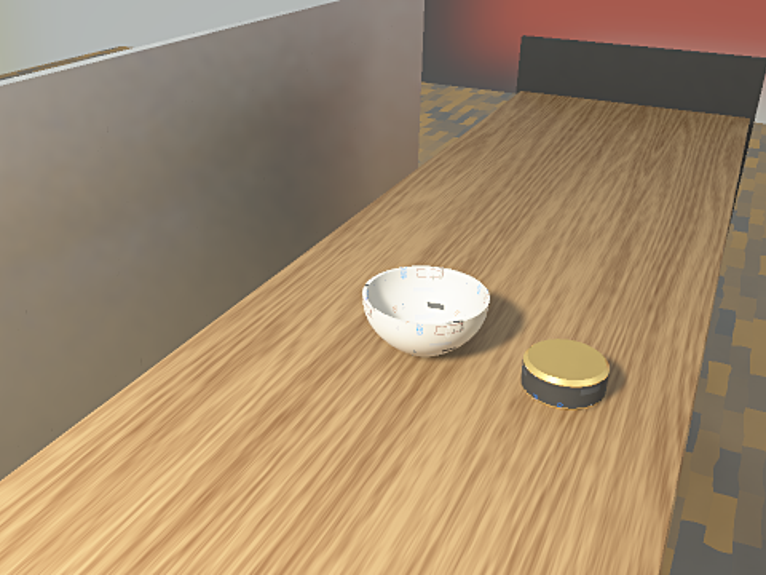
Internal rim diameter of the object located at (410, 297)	5.1 inches
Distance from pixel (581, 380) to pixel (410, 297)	9.2 inches
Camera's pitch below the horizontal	27°
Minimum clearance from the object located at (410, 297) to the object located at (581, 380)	2.1 inches
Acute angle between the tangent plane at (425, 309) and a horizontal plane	46°
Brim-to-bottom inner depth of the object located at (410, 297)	2.4 inches
